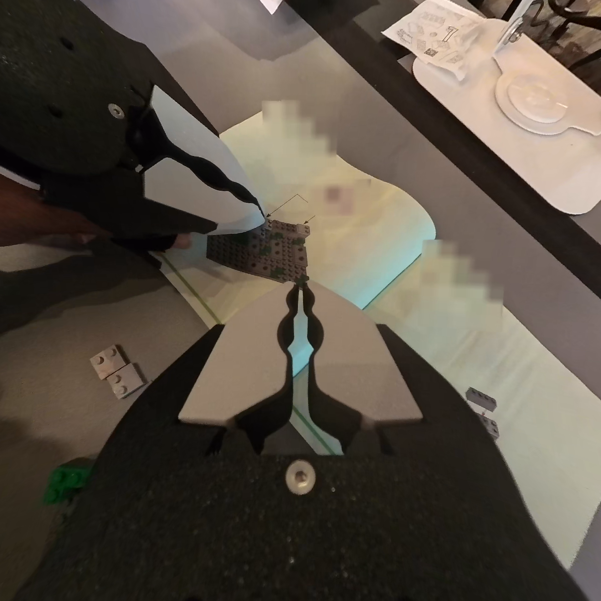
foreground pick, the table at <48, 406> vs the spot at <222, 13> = table at <48, 406>
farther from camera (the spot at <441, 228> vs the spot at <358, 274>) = spot at <441, 228>
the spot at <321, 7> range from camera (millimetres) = 274
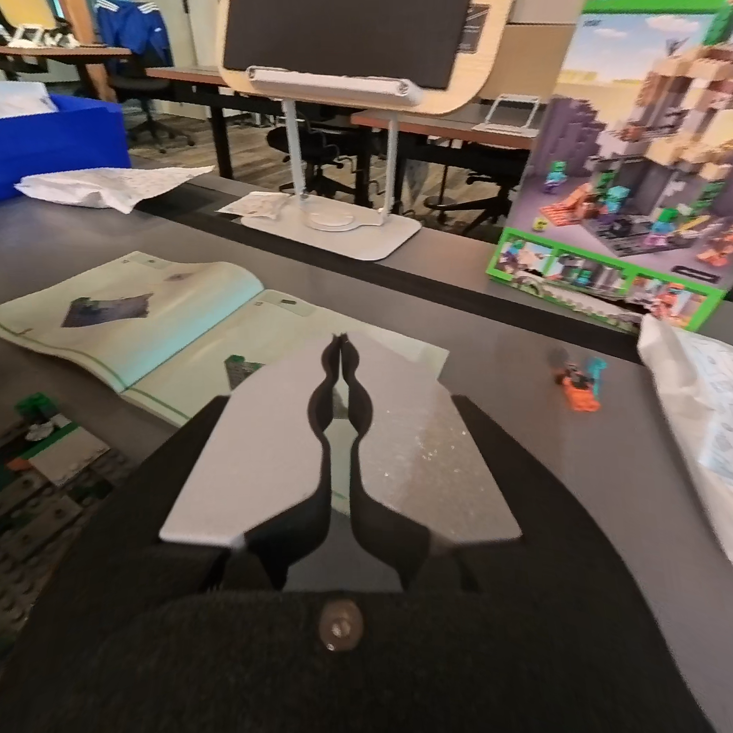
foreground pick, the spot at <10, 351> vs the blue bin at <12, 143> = spot at <10, 351>
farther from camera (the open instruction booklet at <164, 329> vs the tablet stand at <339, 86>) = tablet stand
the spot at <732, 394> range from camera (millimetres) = 311
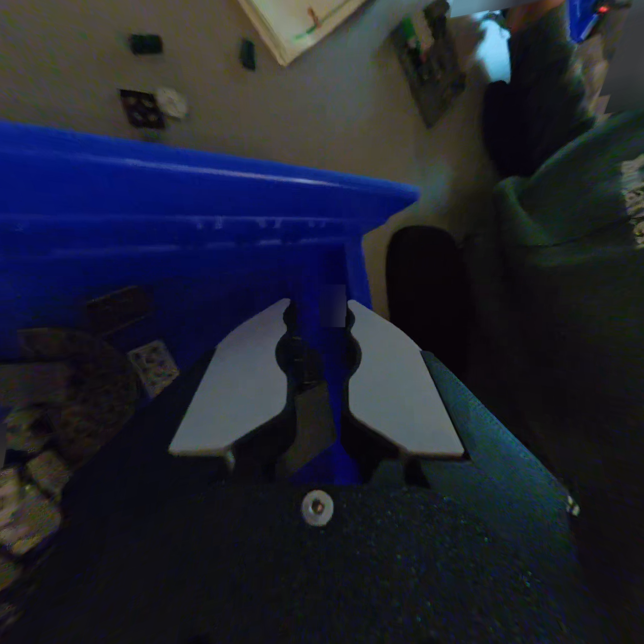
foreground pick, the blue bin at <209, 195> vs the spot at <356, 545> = spot at <356, 545>
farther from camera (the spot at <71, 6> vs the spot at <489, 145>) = spot at <489, 145>
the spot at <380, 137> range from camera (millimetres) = 261
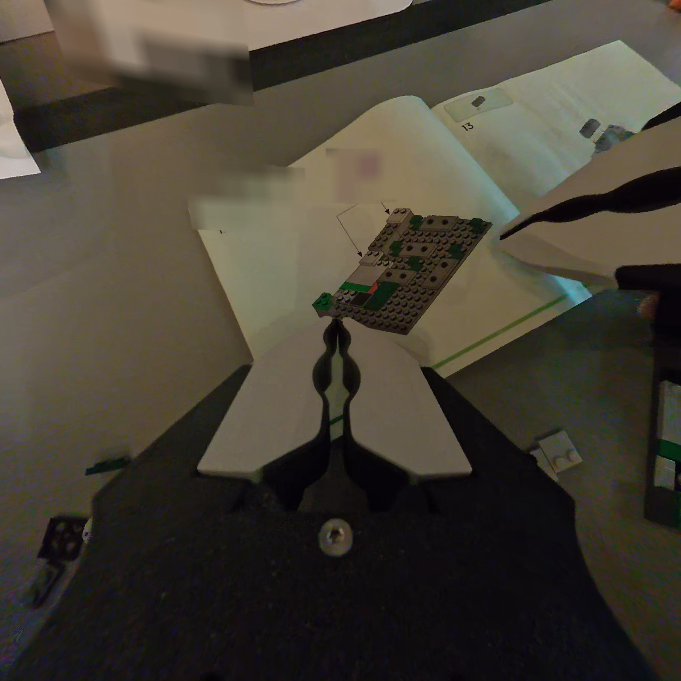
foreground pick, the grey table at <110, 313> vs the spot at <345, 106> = grey table at <110, 313>
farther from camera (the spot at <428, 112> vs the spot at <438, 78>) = spot at <438, 78>
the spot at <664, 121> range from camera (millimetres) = 104
